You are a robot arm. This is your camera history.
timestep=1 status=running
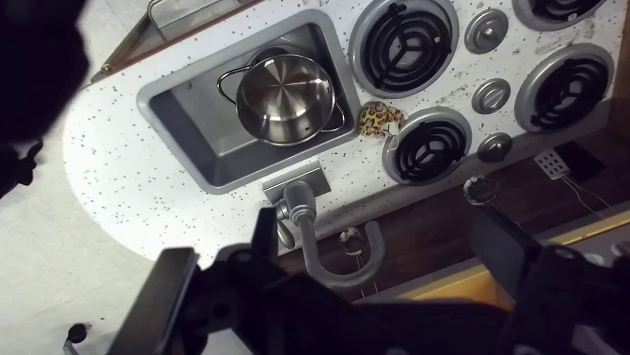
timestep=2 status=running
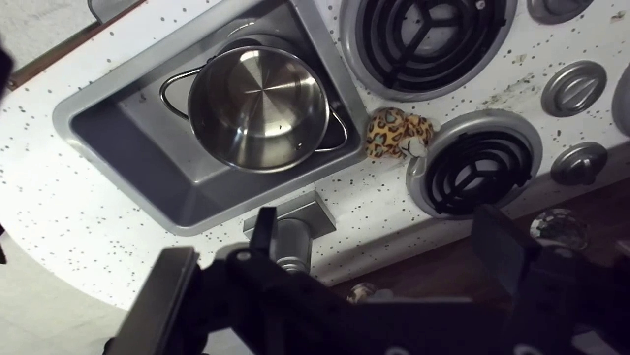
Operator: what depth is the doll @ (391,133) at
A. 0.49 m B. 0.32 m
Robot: B. 0.32 m
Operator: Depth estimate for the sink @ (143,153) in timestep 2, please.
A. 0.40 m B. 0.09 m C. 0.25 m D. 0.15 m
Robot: A. 0.40 m
